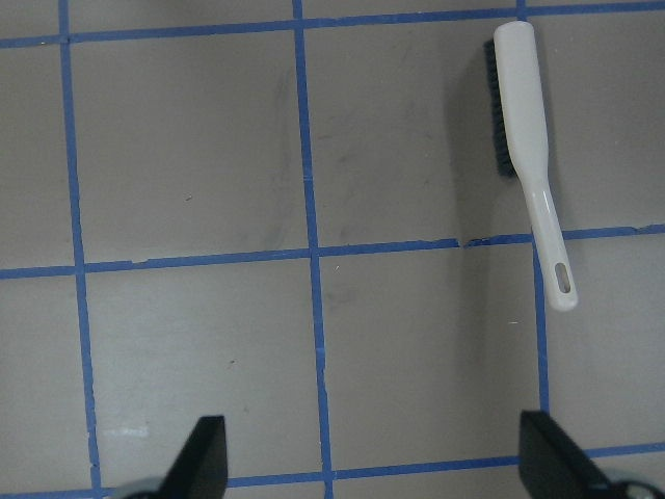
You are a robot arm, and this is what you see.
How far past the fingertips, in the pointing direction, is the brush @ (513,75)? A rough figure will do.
32 centimetres
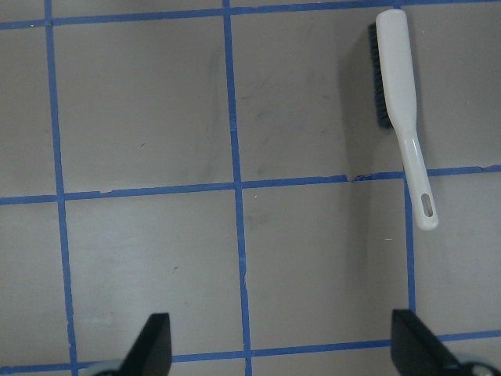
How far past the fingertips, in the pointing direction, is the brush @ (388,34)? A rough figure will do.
31 centimetres
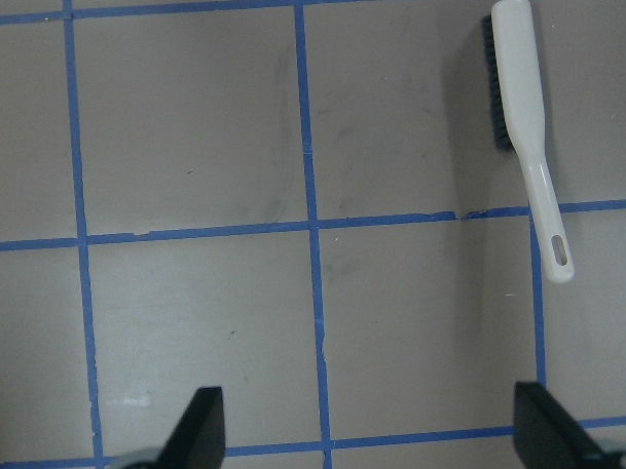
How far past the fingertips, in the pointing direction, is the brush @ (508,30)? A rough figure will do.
32 centimetres
